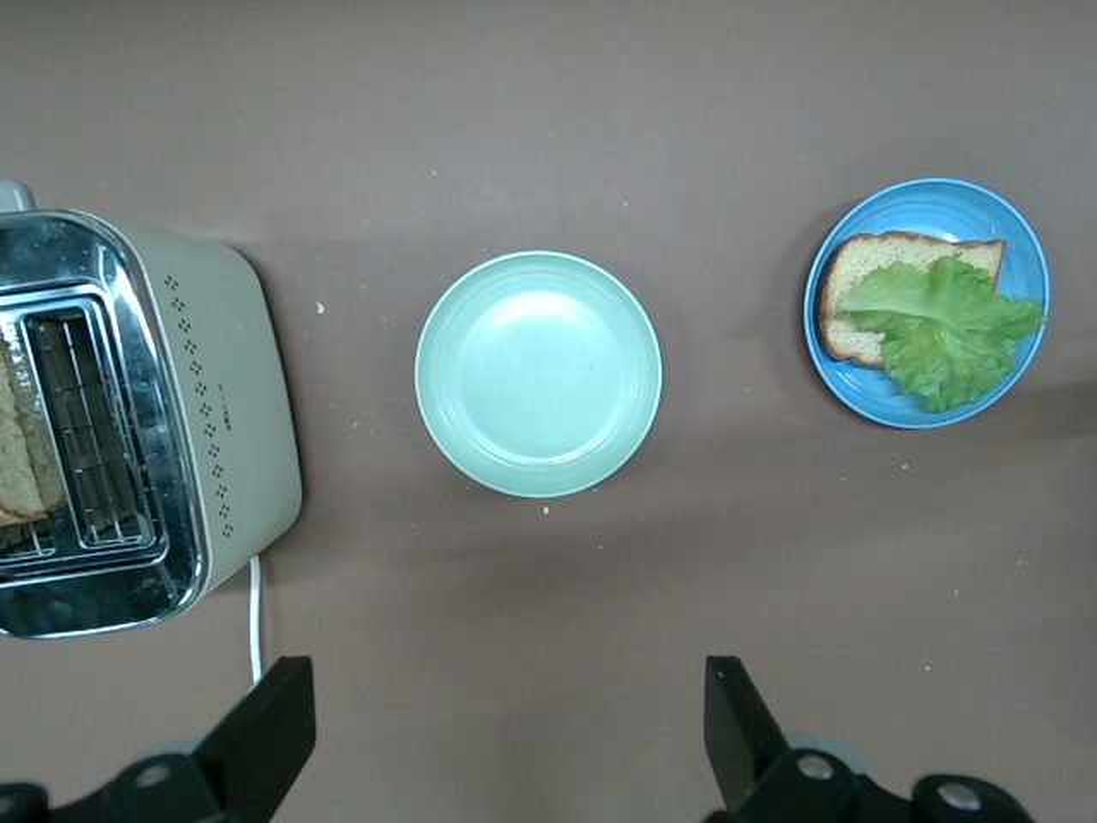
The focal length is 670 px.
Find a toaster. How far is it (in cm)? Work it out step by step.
Pixel: (173, 427)
Edge pixels: (151, 232), (151, 624)
Size in pixels = 624 - 232 = 392 px
Actual size ~ 23.8 cm
Distance from the camera = focal length * actual size / size in pixels = 670 * 23.8 / 392 = 40.7 cm
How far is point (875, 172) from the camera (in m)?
0.537
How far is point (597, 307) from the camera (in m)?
0.538
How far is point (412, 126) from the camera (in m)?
0.527
